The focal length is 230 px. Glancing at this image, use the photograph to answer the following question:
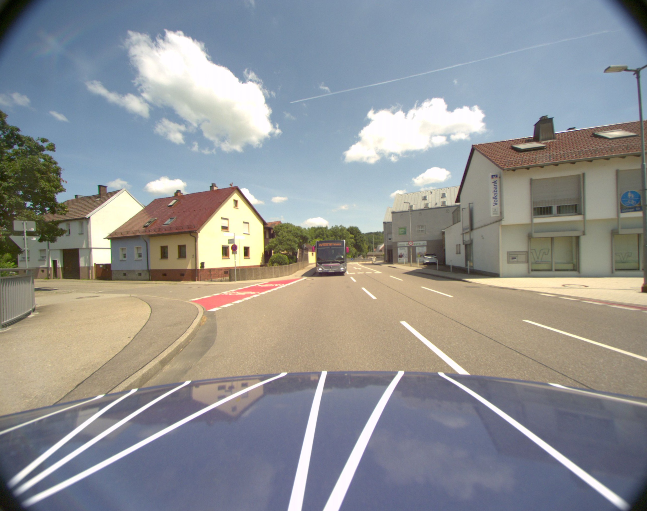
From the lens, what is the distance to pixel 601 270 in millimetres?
11778

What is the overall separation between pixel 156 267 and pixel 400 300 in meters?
22.6

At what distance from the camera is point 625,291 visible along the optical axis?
8.89m

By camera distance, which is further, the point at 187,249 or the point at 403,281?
the point at 187,249

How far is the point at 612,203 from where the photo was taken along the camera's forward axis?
11.3 m

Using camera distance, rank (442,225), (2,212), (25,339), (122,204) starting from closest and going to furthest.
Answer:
(25,339), (2,212), (122,204), (442,225)

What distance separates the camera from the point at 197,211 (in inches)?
854

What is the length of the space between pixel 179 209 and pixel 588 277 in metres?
31.3

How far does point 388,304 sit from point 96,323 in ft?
27.5

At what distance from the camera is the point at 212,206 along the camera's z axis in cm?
2165

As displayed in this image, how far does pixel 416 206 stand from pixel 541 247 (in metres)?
24.4

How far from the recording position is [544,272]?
42.1 feet

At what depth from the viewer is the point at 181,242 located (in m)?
20.0

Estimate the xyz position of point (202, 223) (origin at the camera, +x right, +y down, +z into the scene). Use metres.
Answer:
(-10.51, -2.99, 19.56)

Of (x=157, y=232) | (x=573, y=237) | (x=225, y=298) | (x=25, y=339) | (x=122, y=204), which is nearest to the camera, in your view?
(x=25, y=339)

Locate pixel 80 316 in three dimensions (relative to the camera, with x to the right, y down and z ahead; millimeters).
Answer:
(-7202, 1713, 6688)

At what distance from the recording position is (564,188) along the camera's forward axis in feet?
39.3

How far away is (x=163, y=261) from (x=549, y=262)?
93.9ft

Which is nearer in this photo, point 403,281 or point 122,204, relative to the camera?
point 403,281

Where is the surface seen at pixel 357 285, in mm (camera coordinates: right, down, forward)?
(1892, 1580, 13310)

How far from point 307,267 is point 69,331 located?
2487cm

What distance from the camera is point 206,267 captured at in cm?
2005

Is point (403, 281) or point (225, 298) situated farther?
point (403, 281)
